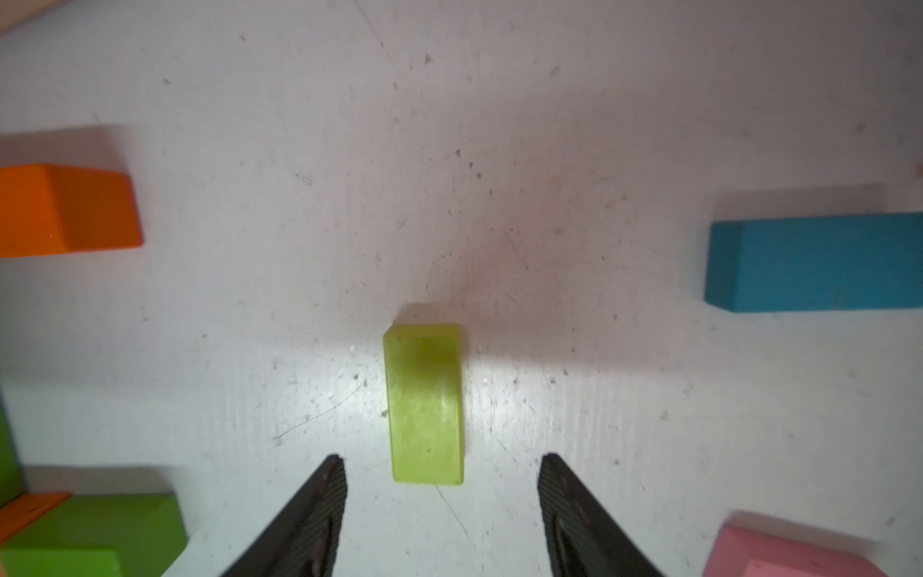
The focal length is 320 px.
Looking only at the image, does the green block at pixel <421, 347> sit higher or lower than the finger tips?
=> Higher.
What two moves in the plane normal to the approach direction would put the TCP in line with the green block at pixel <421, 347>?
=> Left: 0.011 m, then up: 0.012 m.
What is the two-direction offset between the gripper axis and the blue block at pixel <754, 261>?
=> Right: 0.103 m, then up: 0.047 m.
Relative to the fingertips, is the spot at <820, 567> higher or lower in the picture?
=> Lower.
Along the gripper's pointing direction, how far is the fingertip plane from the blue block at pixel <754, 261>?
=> 0.040 m.
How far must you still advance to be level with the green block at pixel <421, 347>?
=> 0.040 m.
